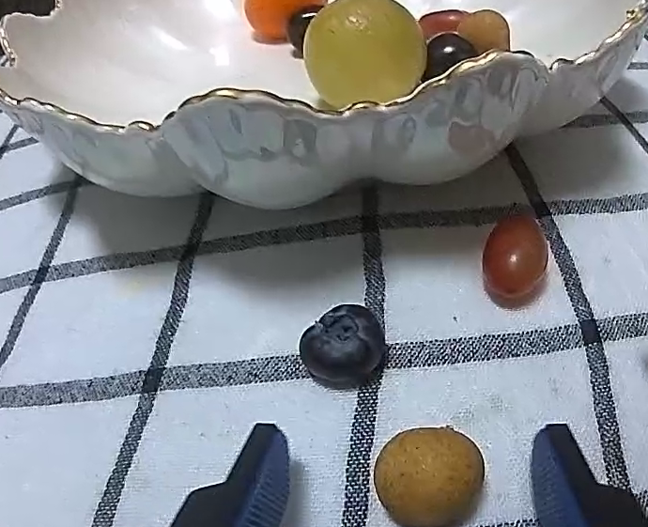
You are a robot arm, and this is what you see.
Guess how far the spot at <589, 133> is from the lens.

Looking through the camera, the spot at <589, 133> is about 21.2 cm away.

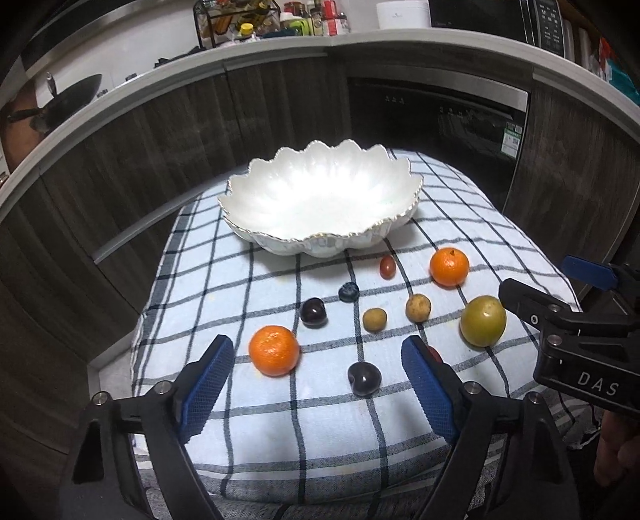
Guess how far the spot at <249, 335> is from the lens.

Looking through the camera, the spot at <249, 335> is about 24.0 cm away.

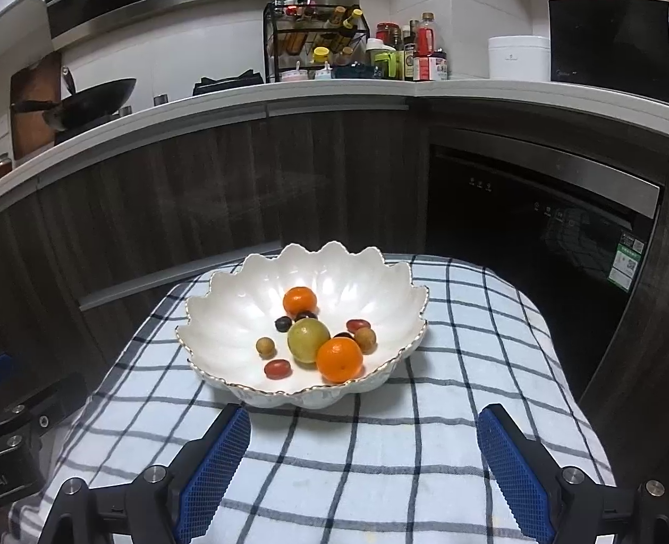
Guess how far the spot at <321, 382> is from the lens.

Looking through the camera, the spot at <321, 382> is about 32.5 cm away.

